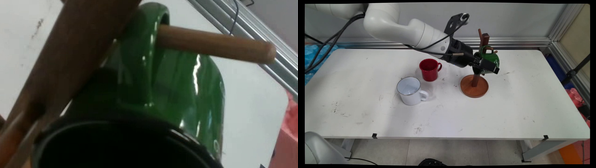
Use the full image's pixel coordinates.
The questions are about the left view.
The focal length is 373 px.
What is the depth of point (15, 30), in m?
0.47
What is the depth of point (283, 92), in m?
0.71
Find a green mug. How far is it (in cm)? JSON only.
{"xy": [188, 84], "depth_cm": 16.9}
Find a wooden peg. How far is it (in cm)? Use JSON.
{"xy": [216, 43], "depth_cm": 15.0}
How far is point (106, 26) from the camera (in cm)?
14.9
